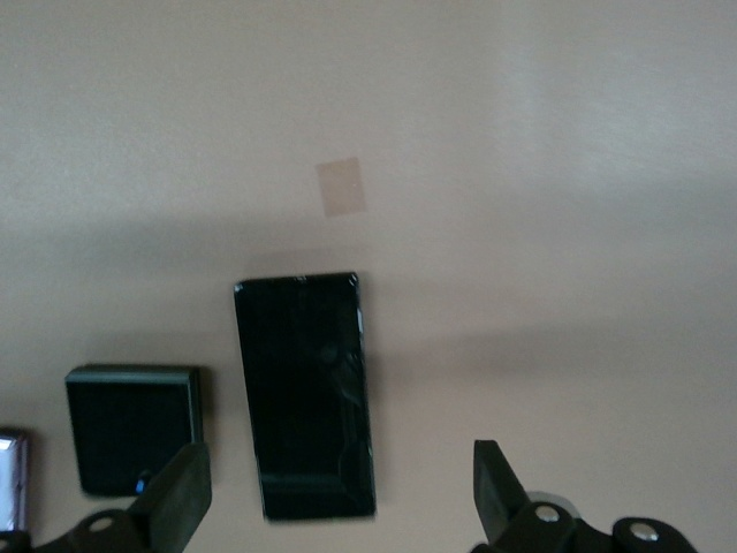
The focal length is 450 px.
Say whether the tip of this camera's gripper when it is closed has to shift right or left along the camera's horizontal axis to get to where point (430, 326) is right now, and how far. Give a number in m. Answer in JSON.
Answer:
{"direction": "right", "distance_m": 0.045}

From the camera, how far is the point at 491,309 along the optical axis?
267 millimetres

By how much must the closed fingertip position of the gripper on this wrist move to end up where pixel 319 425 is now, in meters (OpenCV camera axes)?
(-0.021, 0.023, 0.100)

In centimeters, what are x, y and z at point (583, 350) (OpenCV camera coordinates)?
(13.0, 4.3, 27.3)

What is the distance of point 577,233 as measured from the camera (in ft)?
0.844

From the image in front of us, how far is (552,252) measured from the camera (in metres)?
0.260

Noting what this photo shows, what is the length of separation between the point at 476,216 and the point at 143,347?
0.213 meters

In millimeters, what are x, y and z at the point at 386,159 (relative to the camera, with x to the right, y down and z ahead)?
(8, -67, 247)

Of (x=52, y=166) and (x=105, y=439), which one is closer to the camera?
(x=52, y=166)

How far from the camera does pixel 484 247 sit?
259 millimetres

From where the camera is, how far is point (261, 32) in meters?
0.231

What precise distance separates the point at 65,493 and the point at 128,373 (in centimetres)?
10.7

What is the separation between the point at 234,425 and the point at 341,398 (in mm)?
76

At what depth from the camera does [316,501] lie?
0.909ft

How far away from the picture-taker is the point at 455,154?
0.810 ft

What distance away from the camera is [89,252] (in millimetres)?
256

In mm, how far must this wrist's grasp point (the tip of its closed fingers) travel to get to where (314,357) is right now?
96

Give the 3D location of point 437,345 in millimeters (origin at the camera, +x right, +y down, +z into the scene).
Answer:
(39, 39, 271)

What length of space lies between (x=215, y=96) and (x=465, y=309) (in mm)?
184

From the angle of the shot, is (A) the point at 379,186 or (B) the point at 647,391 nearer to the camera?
(A) the point at 379,186

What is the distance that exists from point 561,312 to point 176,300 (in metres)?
0.230

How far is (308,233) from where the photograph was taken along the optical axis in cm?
25.6

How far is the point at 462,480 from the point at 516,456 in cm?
3.9

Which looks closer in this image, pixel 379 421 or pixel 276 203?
pixel 276 203

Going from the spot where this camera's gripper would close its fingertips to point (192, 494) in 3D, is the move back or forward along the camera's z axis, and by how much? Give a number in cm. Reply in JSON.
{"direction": "back", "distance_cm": 2.8}
